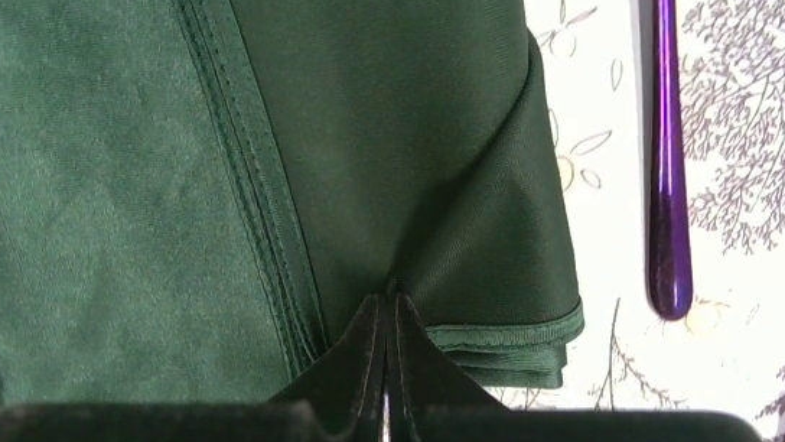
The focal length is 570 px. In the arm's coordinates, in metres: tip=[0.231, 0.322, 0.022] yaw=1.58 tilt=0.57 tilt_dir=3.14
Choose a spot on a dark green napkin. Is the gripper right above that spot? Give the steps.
Dark green napkin: pixel (230, 106)
Where the gripper would land: (387, 307)
Error right in the image ≈ -0.038 m
Error up in the image ≈ 0.051 m
Image right, in the arm's axes = (cos(yaw), sin(yaw)) = (cos(1.58), sin(1.58)) = (-0.009, 1.000)
Image up, in the arm's axes = (-sin(yaw), cos(yaw)) = (-1.000, -0.009)
Move = error right × image right + error up × image up = -0.038 × (-0.009, 1.000) + 0.051 × (-1.000, -0.009) = (-0.051, -0.038) m
Target = tip + move = (0.231, 0.322) + (-0.051, -0.038) = (0.180, 0.284) m
Length of the move = √((-0.051)² + (-0.038)²) = 0.064 m
Lined up (within 0.02 m)? 0.064 ≥ 0.02, so no
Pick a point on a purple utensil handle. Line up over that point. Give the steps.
Purple utensil handle: pixel (670, 241)
Where the gripper would land: (387, 307)
Error right in the image ≈ 0.073 m
Error up in the image ≈ 0.017 m
Image right, in the arm's axes = (cos(yaw), sin(yaw)) = (cos(1.58), sin(1.58)) = (-0.009, 1.000)
Image up, in the arm's axes = (-sin(yaw), cos(yaw)) = (-1.000, -0.009)
Move = error right × image right + error up × image up = 0.073 × (-0.009, 1.000) + 0.017 × (-1.000, -0.009) = (-0.018, 0.073) m
Target = tip + move = (0.231, 0.322) + (-0.018, 0.073) = (0.213, 0.395) m
Length of the move = √((-0.018)² + 0.073²) = 0.075 m
Already lined up (within 0.02 m)? 0.075 ≥ 0.02, so no
